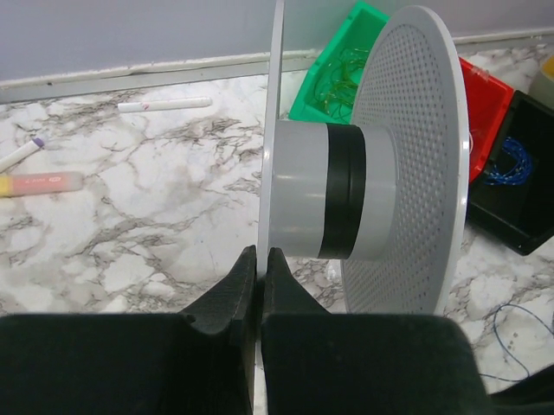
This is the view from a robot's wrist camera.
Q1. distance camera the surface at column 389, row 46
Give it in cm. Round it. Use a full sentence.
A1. Relative to the camera, the surface at column 389, row 46 sits at a depth of 18 cm.

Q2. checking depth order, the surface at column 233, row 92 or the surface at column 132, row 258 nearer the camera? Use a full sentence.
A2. Between the surface at column 233, row 92 and the surface at column 132, row 258, the one more in the foreground is the surface at column 132, row 258.

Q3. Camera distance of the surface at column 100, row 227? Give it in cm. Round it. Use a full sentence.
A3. Seen from the camera, the surface at column 100, row 227 lies at a depth of 41 cm.

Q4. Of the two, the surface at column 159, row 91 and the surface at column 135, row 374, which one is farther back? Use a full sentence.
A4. Between the surface at column 159, row 91 and the surface at column 135, row 374, the one lying at greater depth is the surface at column 159, row 91.

